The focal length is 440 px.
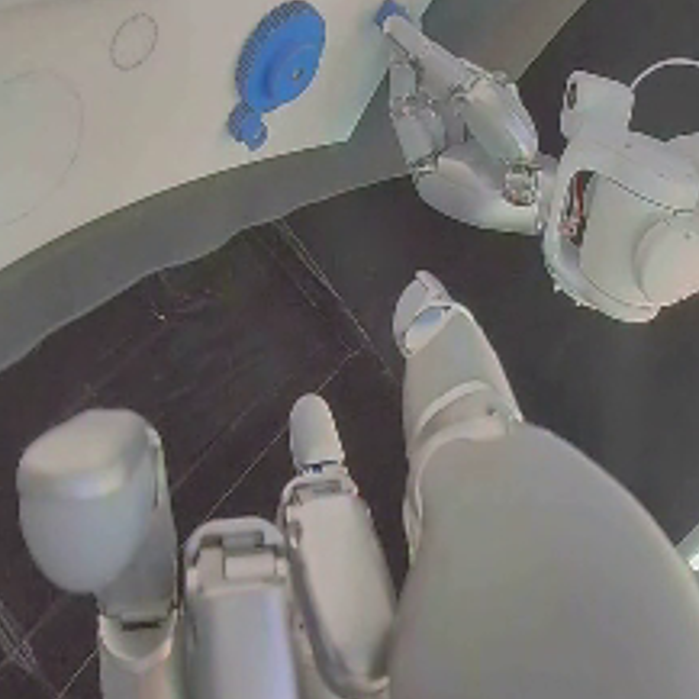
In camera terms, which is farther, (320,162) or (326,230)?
(326,230)

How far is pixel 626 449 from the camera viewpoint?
37.48 inches

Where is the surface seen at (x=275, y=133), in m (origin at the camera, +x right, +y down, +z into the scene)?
(-0.060, -0.135, 0.334)

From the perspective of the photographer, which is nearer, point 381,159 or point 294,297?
point 381,159

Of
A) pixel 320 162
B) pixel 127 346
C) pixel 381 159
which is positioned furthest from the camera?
pixel 127 346

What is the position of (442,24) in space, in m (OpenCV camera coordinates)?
(0.076, -0.253, 0.382)

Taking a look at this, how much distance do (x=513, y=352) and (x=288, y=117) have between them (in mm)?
763

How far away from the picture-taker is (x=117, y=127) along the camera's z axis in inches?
8.13

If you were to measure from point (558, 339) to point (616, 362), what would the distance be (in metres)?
0.16

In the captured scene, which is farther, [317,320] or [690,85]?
[317,320]

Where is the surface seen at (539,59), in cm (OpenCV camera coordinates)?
(29.9, -41.9, 66.6)

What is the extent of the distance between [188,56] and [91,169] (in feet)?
0.21

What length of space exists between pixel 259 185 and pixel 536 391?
31.45 inches

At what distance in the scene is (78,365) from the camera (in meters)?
0.68

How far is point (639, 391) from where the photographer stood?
3.004 ft

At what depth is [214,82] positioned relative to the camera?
241 mm

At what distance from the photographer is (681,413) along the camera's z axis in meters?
0.90

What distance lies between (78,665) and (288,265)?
0.70m

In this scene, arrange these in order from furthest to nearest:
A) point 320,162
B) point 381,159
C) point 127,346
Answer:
1. point 127,346
2. point 381,159
3. point 320,162

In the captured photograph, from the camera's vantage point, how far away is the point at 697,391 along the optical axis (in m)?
0.88

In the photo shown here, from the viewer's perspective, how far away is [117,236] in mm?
268

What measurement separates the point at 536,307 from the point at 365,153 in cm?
58.9

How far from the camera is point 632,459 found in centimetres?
95.3
